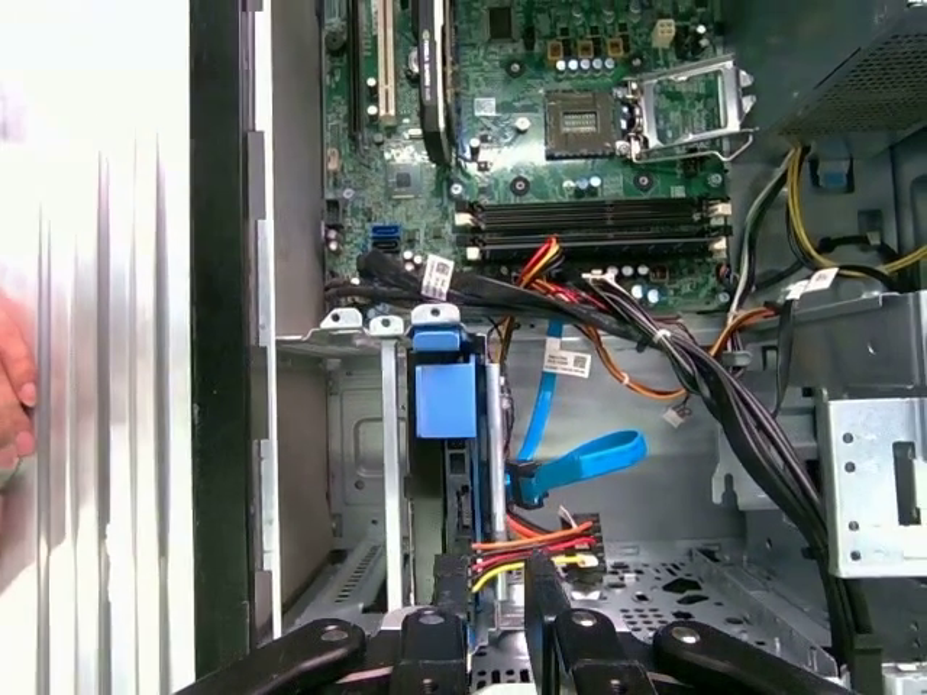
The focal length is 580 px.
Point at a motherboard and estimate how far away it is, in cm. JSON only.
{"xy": [490, 126], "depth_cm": 35.3}
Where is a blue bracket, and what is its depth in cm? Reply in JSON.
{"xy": [613, 452], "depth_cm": 22.9}
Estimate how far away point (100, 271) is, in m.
0.38
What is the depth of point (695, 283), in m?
0.34
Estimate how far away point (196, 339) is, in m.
0.19
